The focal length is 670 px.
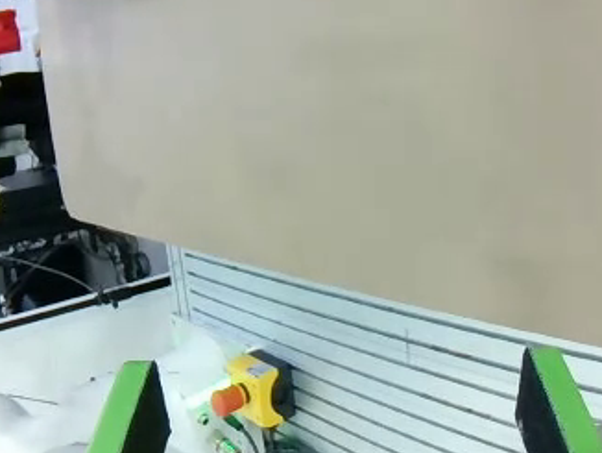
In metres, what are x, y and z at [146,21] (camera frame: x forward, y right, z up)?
(0.695, -0.170, 0.221)

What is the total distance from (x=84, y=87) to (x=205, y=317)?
39.7 cm

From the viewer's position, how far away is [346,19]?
46.4 centimetres

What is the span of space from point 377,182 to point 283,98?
117 millimetres

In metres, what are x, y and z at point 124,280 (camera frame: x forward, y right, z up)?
(3.295, -0.887, -0.276)

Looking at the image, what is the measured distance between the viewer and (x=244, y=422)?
92.1 cm

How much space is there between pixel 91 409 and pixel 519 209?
0.689 m

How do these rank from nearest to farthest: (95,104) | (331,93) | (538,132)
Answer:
(538,132), (331,93), (95,104)

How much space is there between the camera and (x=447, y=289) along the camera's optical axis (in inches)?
17.77

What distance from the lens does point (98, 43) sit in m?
0.802

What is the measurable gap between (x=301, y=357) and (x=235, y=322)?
0.487 ft

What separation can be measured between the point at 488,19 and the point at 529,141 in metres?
0.076

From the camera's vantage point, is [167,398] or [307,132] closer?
[307,132]

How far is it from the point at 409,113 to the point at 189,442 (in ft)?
2.306

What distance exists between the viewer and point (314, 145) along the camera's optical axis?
0.524m

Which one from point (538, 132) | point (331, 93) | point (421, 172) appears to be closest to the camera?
point (538, 132)

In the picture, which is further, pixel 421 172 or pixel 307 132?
pixel 307 132

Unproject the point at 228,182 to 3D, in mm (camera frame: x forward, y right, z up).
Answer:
(636, -70, 42)

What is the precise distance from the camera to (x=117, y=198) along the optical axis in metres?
0.856

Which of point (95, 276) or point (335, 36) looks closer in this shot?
point (335, 36)

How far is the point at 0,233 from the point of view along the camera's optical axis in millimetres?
2845

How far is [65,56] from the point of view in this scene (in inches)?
35.75

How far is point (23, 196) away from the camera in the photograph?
2857 millimetres
